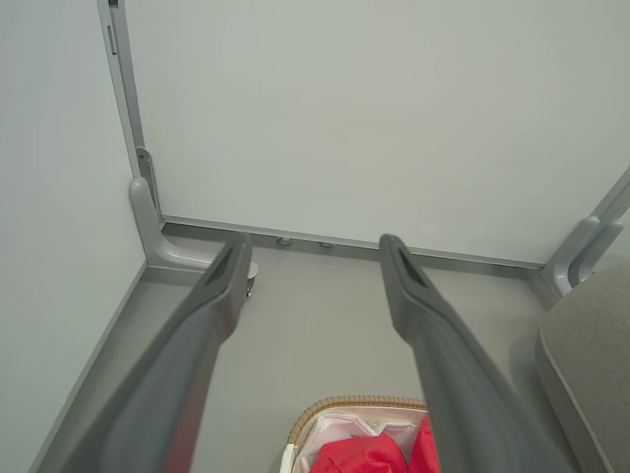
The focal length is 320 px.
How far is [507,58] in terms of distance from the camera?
1.621 feet

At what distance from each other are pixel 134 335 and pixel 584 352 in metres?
0.738

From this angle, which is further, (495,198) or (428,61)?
(495,198)

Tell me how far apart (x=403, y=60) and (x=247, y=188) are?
1.183ft

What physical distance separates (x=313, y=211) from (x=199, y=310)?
61.3 cm

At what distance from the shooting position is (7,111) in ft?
0.813

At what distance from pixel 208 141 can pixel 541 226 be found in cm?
73.7

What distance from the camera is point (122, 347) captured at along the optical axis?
1.787 feet

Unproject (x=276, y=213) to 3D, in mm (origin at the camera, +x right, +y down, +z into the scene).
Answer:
(-82, -51, 685)

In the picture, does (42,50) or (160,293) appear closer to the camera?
(42,50)

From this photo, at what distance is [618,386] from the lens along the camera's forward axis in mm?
427

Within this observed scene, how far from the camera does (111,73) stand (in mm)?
386

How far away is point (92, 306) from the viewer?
1.408ft

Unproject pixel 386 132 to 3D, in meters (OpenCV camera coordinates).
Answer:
(0.130, -0.188, 0.572)

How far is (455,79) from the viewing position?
0.515 metres

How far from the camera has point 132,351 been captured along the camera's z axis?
543 millimetres

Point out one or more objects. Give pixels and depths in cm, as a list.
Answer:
- clothing [371, 454]: 37.1 cm

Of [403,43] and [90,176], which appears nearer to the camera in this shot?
[90,176]
